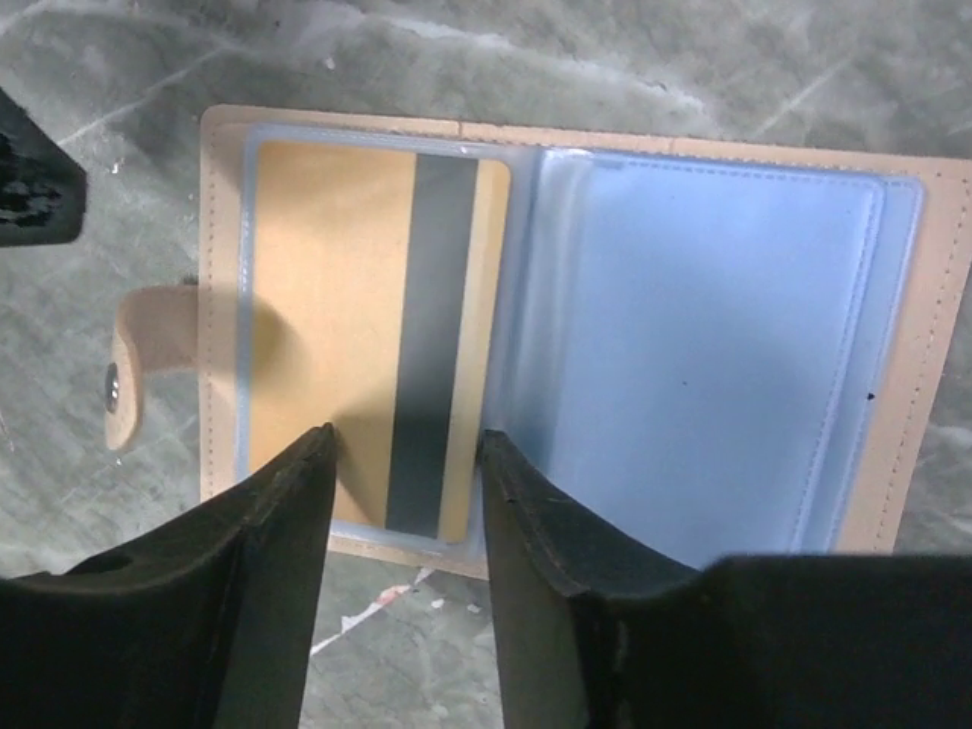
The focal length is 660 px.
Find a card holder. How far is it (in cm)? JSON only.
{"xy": [658, 302], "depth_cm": 14.0}
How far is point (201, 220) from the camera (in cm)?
15.7
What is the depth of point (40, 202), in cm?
10.4
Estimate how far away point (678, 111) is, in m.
0.134
